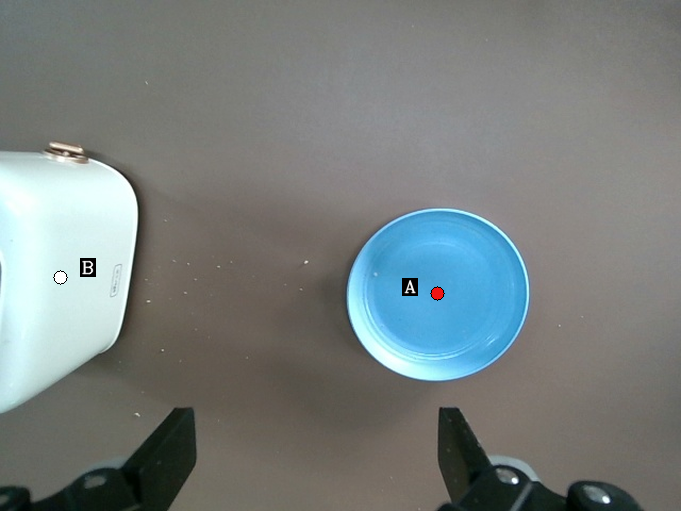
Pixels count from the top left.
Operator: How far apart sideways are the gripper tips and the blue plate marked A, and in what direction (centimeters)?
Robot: Right: 11.7 cm
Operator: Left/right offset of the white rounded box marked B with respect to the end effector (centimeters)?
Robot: Left: 23.7 cm
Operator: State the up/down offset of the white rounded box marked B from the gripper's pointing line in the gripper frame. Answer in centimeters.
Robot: Up: 3.0 cm
